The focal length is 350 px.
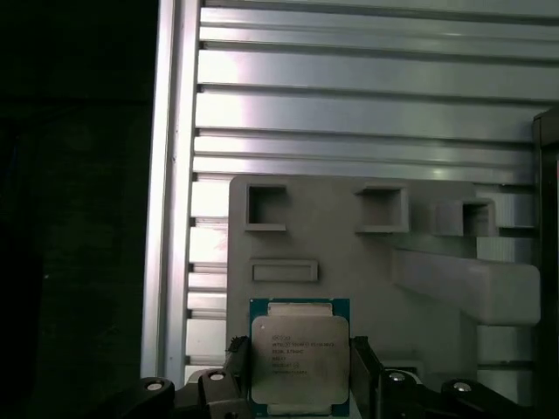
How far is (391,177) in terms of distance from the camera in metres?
0.309

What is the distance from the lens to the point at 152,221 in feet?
0.982

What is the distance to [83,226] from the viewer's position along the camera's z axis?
3.647ft

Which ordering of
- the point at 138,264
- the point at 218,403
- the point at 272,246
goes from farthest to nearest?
the point at 138,264 > the point at 272,246 > the point at 218,403

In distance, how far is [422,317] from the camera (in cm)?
29.8

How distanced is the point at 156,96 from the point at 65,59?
3.566ft

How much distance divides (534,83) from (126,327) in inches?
45.90

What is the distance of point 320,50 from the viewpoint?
312 millimetres

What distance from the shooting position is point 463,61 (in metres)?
0.315

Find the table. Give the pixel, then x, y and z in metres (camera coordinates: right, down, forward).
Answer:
[350,113], at (0.065, -0.090, 0.310)

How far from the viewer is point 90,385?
1.089 metres

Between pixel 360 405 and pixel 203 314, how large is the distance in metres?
0.198

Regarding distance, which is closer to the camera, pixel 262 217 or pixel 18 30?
pixel 262 217

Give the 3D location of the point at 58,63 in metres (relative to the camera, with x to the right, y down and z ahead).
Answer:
(-0.722, -0.495, 1.121)

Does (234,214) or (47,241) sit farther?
(47,241)

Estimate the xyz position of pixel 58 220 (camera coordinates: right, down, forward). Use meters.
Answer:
(-0.714, 0.020, 1.111)

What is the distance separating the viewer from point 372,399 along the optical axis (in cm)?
11.4

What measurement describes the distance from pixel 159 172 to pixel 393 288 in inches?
8.92

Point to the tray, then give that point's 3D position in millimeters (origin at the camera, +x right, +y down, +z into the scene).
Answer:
(350,252), at (62, 33, 298)
